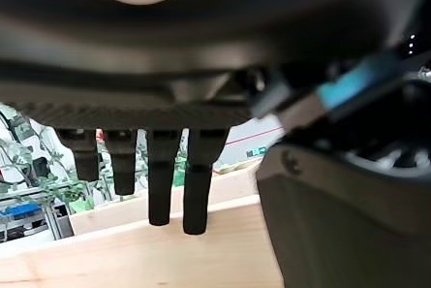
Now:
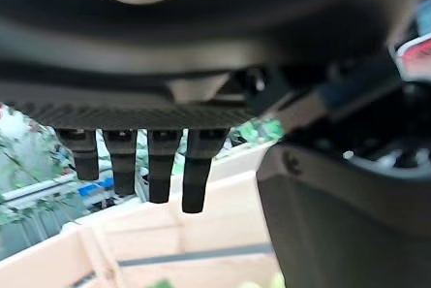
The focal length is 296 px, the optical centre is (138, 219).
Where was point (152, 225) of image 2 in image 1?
[10, 278]
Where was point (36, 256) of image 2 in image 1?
out of view
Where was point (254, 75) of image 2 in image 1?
on the gripper
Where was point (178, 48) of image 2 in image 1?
on the gripper
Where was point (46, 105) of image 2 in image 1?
on the gripper
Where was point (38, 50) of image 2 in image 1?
on the gripper
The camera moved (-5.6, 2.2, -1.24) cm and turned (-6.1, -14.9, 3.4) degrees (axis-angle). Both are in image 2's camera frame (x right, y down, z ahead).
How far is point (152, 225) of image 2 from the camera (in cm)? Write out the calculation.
In image 1: (10, 278)
Lens distortion: small
Corrected for the turn = (10, 278) rotated by (6.1, 14.9, -3.4) degrees = (98, 247)
Disparity in x = 98 − 152 = -54 px
Pixels from centre = 98 − 138 = -40 px
Depth = (focal length × move right − pixels from centre × move ahead) ÷ disparity = (296 × (-5.6) − (-40) × (-1.24)) ÷ (-54) = (-1657.6 − 49.6) ÷ (-54) = -1707.2 ÷ (-54) = 31.6 cm
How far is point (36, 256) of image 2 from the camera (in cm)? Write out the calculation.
In image 1: out of view, so can't triangulate
Estimated depth ≈ 32.5 cm
